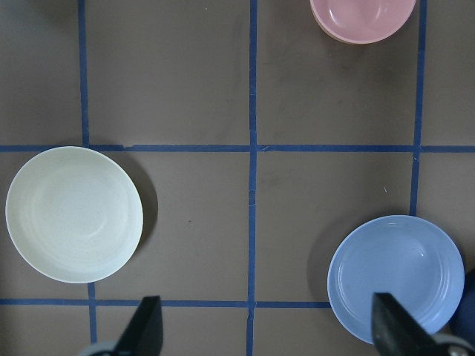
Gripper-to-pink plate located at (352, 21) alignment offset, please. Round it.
14 cm to the right, 24 cm up

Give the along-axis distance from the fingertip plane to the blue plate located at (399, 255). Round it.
35 cm

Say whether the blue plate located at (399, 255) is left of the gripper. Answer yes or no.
no

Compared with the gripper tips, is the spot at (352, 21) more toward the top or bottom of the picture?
top

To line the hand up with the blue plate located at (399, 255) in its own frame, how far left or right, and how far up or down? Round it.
23 cm to the right, 10 cm down

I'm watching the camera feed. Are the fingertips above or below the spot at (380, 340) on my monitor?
above

